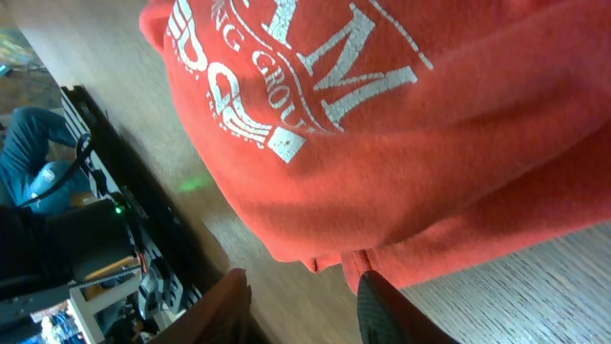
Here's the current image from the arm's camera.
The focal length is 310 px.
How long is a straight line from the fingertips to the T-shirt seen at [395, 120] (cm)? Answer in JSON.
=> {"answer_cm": 6}
